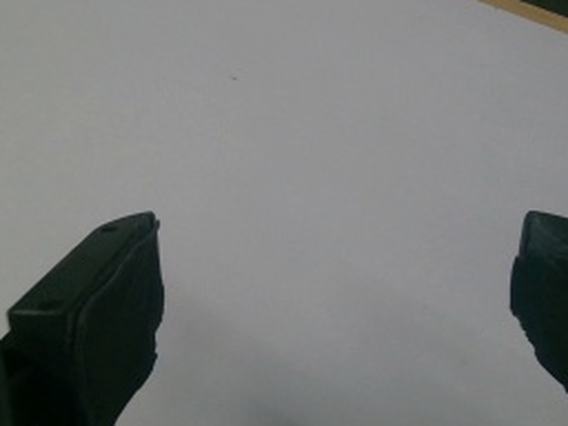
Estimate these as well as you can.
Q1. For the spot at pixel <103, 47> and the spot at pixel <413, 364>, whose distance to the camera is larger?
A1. The spot at pixel <103, 47>

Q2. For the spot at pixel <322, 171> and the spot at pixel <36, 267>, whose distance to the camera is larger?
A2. The spot at pixel <322, 171>

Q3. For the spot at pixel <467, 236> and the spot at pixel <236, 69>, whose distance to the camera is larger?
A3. The spot at pixel <236, 69>

